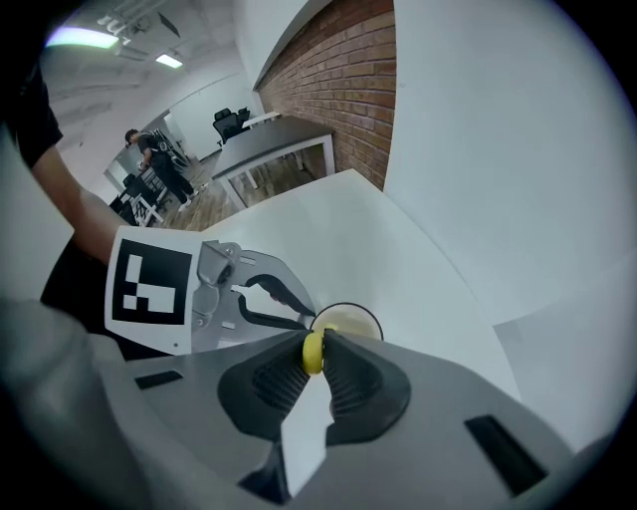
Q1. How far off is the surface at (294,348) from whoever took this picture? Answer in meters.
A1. 0.09 meters

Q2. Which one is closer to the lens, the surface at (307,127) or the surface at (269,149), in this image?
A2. The surface at (269,149)

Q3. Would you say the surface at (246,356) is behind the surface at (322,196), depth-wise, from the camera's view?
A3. No

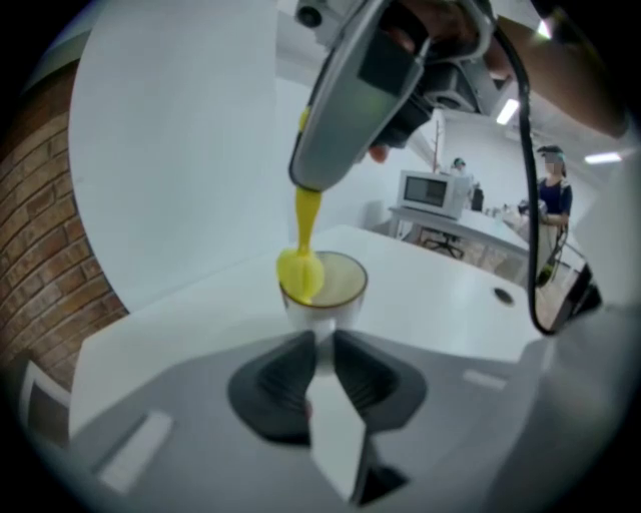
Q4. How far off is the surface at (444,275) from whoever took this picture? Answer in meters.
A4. 0.27 meters

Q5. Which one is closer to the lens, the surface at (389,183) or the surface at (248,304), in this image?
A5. The surface at (248,304)

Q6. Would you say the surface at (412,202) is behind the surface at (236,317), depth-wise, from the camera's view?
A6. Yes

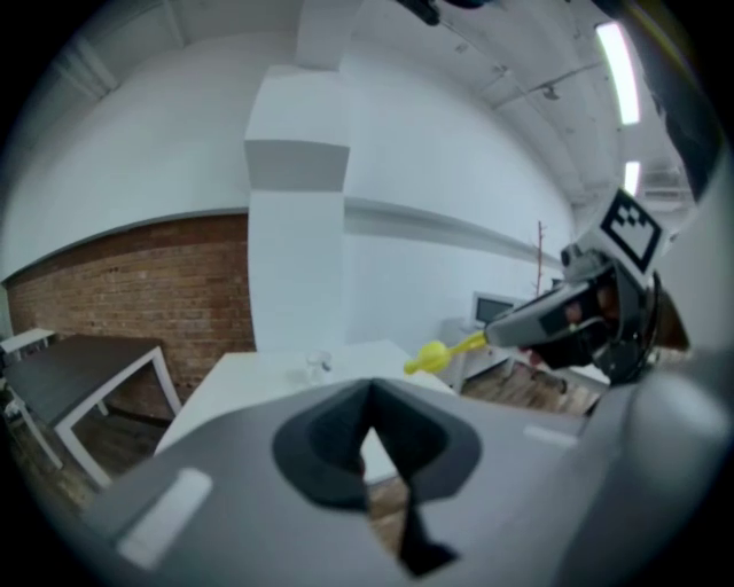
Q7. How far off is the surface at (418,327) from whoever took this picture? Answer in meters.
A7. 1.15 meters

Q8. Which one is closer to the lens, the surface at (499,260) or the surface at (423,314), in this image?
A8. The surface at (423,314)

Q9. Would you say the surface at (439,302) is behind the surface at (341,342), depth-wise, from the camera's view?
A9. Yes

